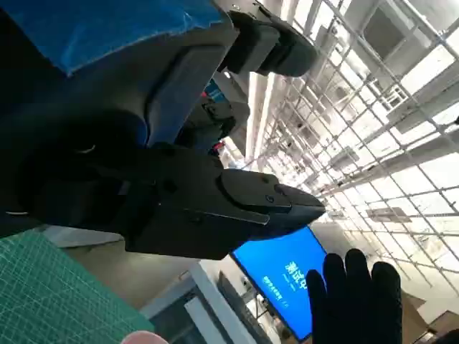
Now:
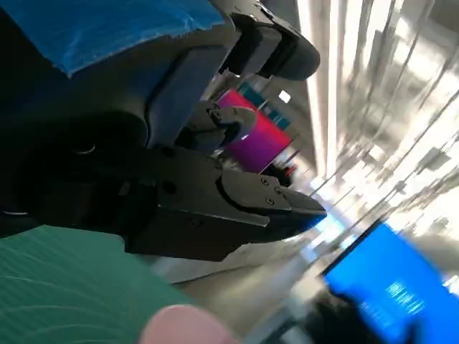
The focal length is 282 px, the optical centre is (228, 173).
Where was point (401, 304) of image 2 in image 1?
[295, 280]
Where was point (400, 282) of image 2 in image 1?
[298, 261]
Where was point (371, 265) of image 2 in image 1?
[277, 245]
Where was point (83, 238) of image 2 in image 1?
out of view
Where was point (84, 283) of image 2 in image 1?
out of view
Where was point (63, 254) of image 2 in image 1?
out of view
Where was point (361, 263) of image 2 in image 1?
[268, 242]
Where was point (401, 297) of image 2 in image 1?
[295, 274]
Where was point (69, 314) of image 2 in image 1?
out of view
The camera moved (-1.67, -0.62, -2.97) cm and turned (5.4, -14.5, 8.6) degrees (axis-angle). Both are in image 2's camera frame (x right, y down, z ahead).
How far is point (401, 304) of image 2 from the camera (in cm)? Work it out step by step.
Match in image 1: (295, 280)
Lens distortion: small
Without the rotation = (295, 280) rotated by (-5.4, 14.5, -8.6) degrees = (403, 307)
Disparity in y = 307 − 304 = 3 px, too small to triangulate
Depth by eye ≈ 106.2 cm
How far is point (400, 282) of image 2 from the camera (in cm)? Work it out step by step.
Match in image 1: (298, 261)
Lens distortion: small
Without the rotation = (298, 261) rotated by (-5.4, 14.5, -8.6) degrees = (402, 284)
Disparity in x = 402 − 400 = 2 px, too small to triangulate
Depth by eye ≈ 107.5 cm
